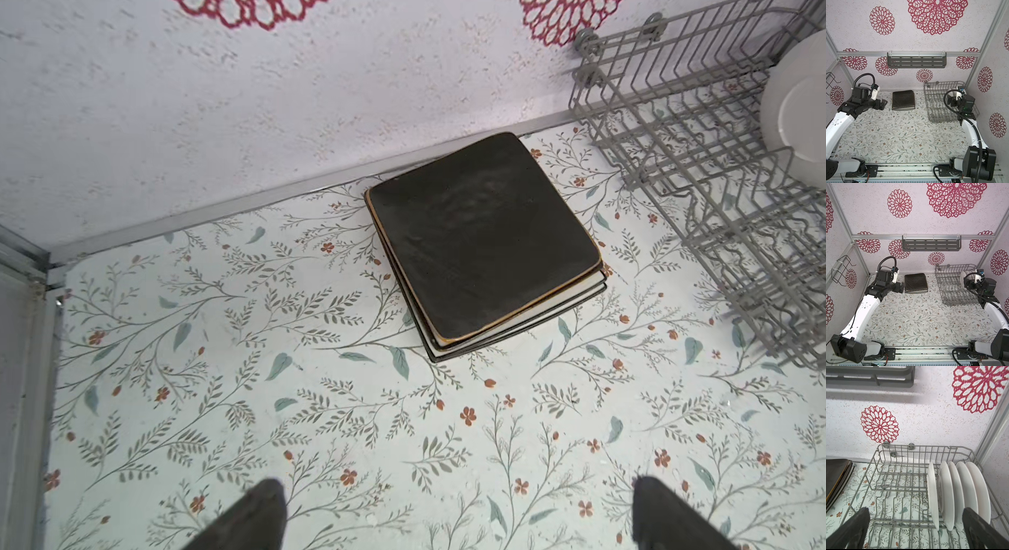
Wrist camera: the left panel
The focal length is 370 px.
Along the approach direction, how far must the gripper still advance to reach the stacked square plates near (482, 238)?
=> About 32.7cm.
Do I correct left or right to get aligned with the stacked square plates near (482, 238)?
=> Right.
